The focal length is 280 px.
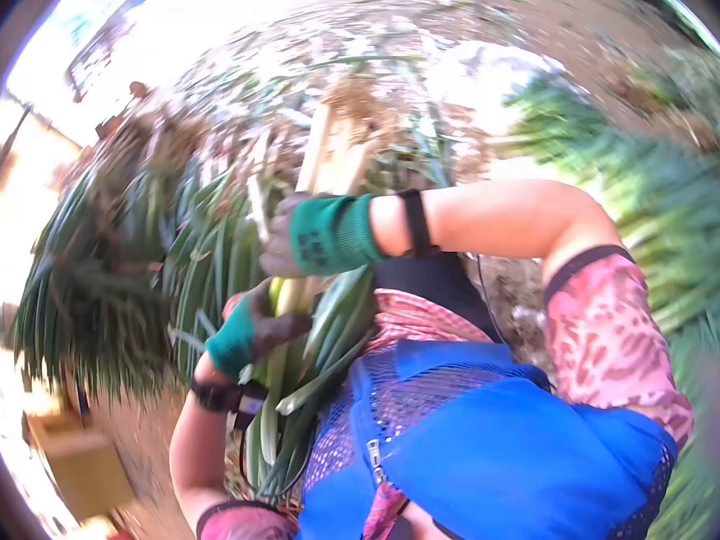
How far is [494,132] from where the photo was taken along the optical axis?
86.9cm

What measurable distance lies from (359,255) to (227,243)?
1.678ft

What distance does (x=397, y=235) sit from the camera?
25.7 centimetres

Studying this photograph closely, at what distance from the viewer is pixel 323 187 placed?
312 millimetres

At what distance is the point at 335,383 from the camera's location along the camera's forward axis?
363mm

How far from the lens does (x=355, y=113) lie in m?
0.292

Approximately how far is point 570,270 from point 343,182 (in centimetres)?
24.6

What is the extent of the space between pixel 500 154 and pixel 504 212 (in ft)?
2.761

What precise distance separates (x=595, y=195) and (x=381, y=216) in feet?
2.511

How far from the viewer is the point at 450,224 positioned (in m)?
0.240

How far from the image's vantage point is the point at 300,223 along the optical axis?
10.99 inches

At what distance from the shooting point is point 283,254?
0.948ft

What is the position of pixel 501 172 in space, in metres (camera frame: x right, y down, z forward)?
(0.495, -0.352, 0.851)

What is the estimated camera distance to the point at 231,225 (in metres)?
0.667

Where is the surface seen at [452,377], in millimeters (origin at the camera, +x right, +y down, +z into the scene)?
(86, 101, 236)

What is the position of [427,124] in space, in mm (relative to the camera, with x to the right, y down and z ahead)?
(257, -580, 964)

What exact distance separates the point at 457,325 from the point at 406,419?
27.5 centimetres

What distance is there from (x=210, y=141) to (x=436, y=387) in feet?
3.458
